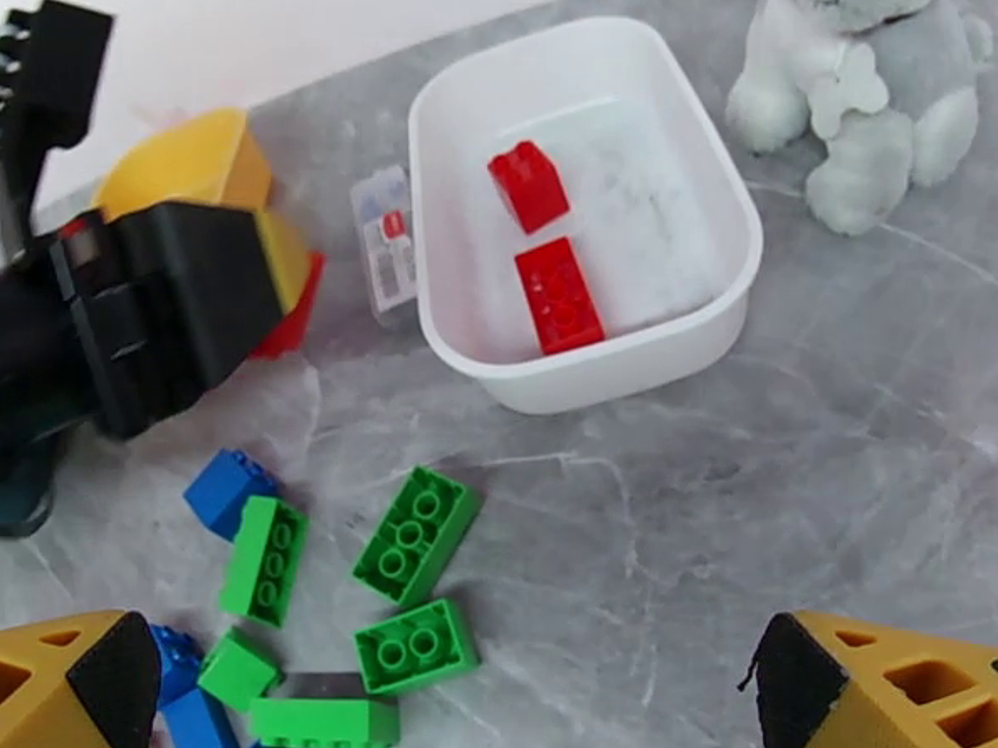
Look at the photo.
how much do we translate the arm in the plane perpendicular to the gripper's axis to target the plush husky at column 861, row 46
right 18.7 cm, then up 7.1 cm
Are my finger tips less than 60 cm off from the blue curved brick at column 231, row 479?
yes
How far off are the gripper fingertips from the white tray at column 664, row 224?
roughly 33.4 cm
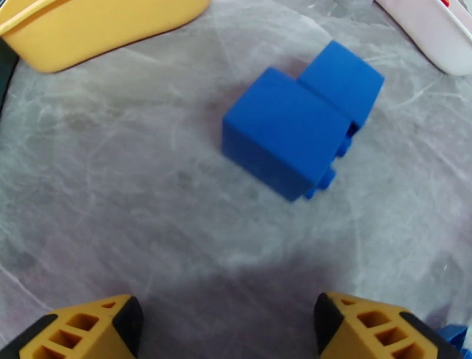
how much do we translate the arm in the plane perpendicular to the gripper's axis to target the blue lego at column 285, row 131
right 1.6 cm, then up 6.3 cm
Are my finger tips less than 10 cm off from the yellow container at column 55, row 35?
no
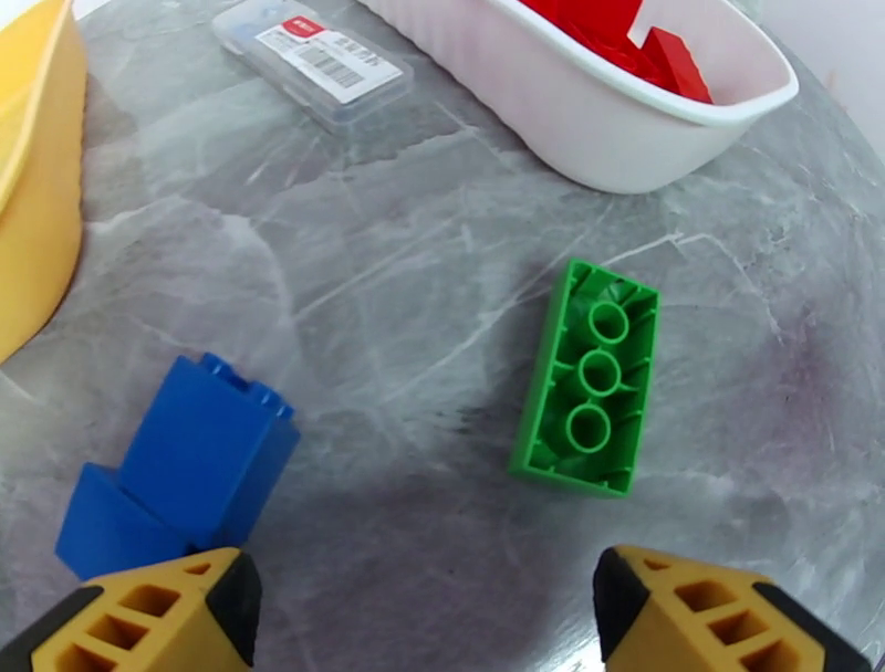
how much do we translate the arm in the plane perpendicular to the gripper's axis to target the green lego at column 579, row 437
right 3.9 cm, then up 0.6 cm
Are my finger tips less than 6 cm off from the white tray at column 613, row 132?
no
